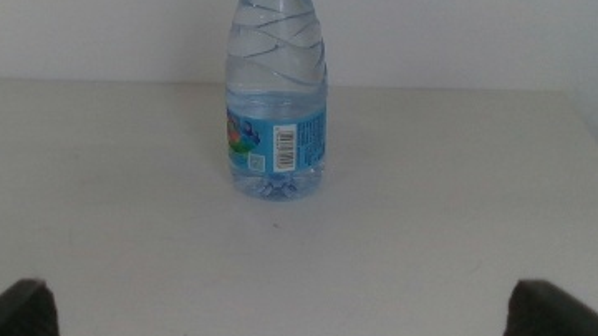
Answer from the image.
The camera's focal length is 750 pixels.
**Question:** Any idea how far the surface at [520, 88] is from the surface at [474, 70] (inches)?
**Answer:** 1.7 inches

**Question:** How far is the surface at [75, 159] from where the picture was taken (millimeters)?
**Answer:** 537 millimeters

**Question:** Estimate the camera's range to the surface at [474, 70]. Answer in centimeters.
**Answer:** 65.5 centimeters

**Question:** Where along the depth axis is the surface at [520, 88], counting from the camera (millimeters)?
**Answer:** 663 millimeters

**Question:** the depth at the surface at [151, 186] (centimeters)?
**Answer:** 51.1 centimeters

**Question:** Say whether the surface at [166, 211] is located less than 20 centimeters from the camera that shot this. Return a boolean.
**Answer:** false

